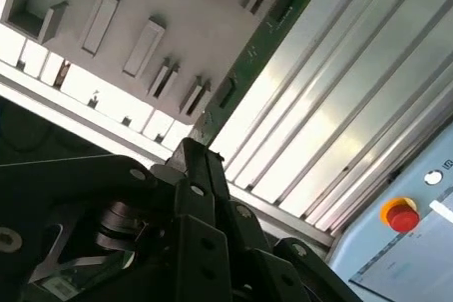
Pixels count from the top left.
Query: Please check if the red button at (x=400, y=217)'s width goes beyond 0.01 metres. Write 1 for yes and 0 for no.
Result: 1
